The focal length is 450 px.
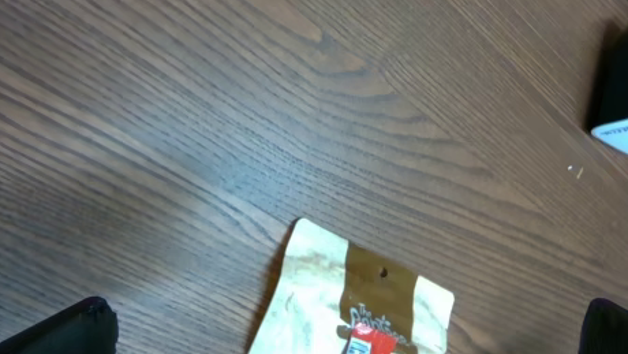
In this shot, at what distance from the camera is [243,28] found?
0.893ft

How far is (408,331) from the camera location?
31.0 cm

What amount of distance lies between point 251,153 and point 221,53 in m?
0.06

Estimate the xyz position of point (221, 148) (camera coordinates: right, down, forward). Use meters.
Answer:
(-0.055, -0.017, 0.269)

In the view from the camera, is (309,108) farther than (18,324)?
Yes

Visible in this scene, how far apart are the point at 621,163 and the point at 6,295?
1.723 ft

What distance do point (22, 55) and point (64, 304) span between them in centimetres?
12.8

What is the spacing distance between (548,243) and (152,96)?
0.36 m

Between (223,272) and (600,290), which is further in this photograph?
(600,290)

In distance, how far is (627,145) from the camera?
0.41 m

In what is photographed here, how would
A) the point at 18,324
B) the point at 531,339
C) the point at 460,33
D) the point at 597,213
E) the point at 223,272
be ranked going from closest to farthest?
the point at 18,324
the point at 223,272
the point at 460,33
the point at 531,339
the point at 597,213

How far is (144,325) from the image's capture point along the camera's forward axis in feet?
0.84

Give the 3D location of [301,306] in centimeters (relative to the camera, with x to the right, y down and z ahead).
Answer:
(-0.7, 7.8, 27.1)

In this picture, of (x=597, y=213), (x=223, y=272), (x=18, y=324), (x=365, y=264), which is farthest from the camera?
(x=597, y=213)

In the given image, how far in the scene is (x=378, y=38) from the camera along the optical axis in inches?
12.30

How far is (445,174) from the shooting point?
34.2cm

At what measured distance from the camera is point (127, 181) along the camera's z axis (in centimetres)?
24.9

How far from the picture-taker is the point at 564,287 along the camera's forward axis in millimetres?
409

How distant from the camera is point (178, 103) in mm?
258

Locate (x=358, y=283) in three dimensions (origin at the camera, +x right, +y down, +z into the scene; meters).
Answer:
(0.030, 0.071, 0.296)

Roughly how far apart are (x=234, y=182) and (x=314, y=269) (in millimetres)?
74

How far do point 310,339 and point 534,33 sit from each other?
0.32 metres

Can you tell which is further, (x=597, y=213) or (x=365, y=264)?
(x=597, y=213)
